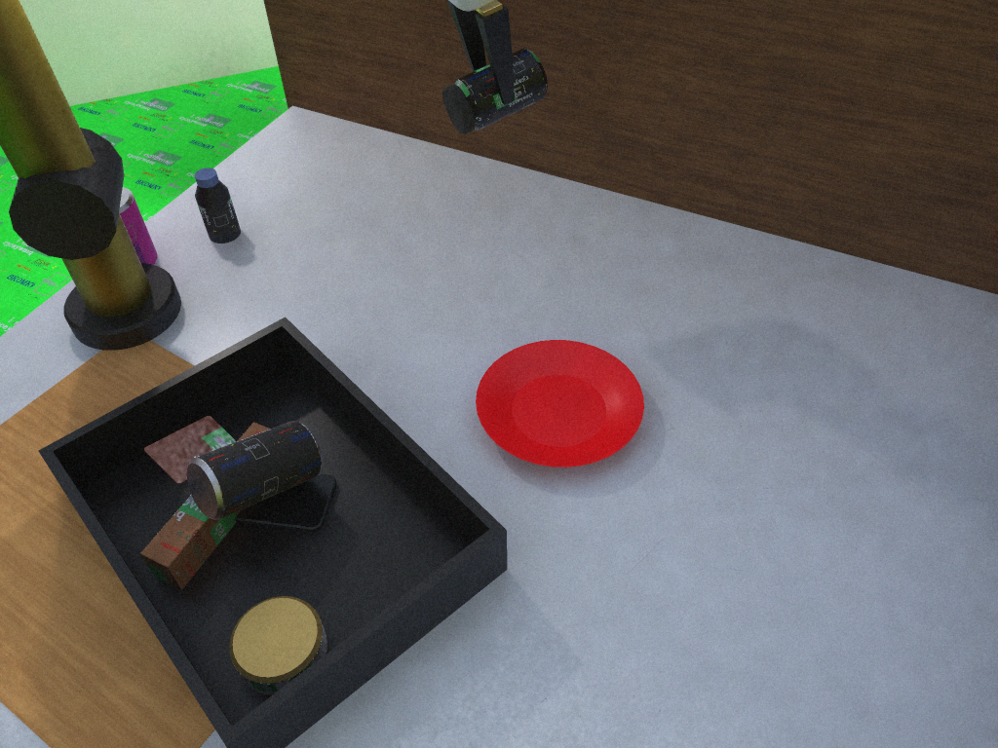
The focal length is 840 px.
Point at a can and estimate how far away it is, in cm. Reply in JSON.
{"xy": [253, 469], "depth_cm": 83.0}
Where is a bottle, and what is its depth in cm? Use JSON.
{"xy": [215, 206], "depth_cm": 118.0}
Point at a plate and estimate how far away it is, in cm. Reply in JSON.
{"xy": [559, 403], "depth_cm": 100.0}
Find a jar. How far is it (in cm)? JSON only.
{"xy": [484, 98], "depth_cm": 97.3}
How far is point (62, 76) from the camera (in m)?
2.727
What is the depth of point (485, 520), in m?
0.808
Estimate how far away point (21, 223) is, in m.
0.932
